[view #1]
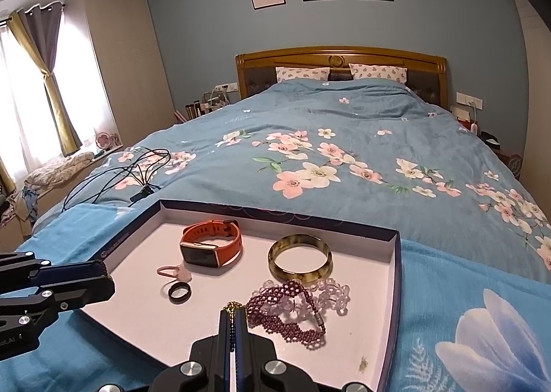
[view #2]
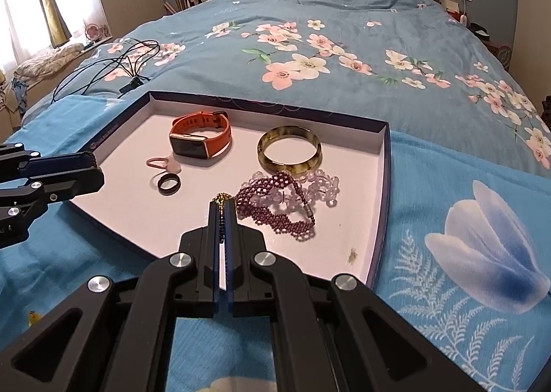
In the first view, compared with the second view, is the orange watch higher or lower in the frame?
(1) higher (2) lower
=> (2)
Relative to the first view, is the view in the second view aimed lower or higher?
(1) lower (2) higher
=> (1)
